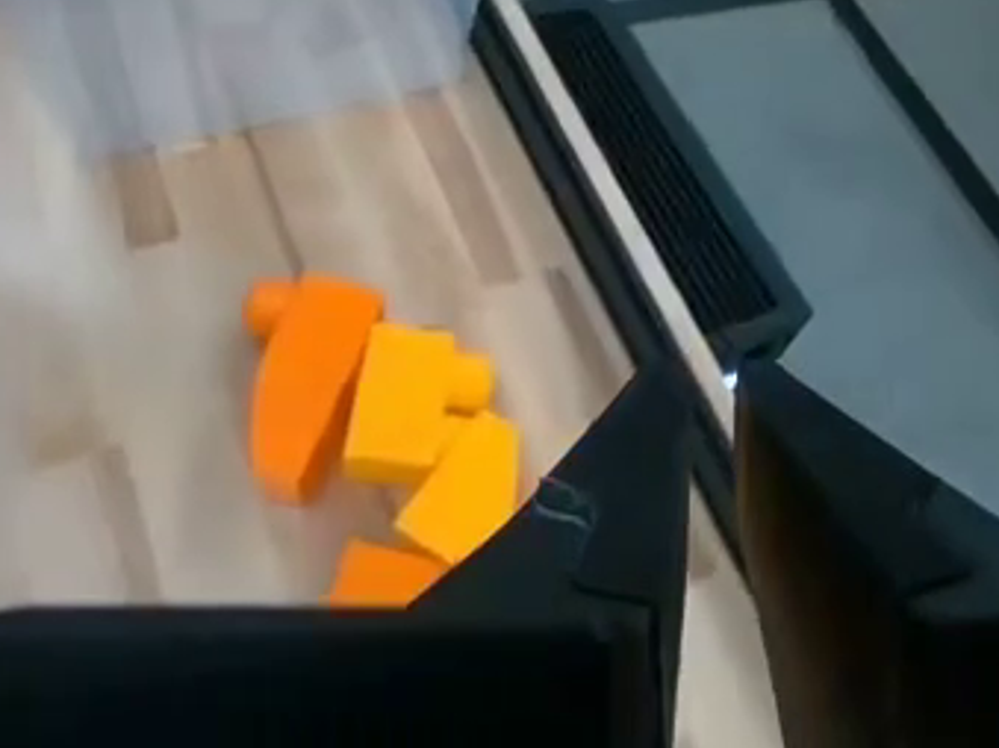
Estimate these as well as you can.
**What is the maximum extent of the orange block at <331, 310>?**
0.099 meters.

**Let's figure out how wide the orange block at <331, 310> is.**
0.041 meters.

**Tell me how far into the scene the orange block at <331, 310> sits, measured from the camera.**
0.432 meters.

